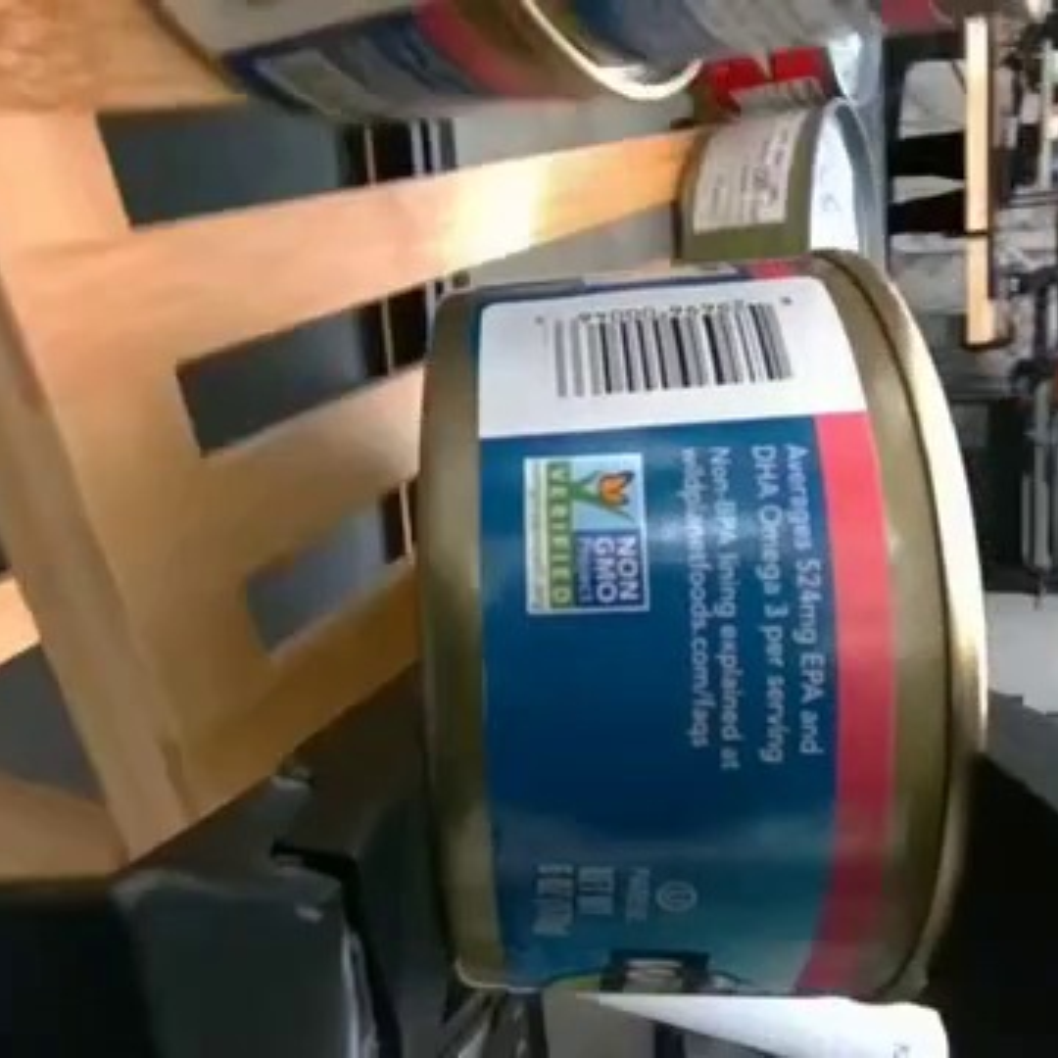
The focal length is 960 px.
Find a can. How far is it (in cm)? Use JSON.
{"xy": [703, 571], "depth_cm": 7.7}
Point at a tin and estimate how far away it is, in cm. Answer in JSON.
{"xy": [794, 77], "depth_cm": 23.2}
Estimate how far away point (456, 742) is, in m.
0.078
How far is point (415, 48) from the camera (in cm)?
10.0
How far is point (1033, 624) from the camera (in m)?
3.958
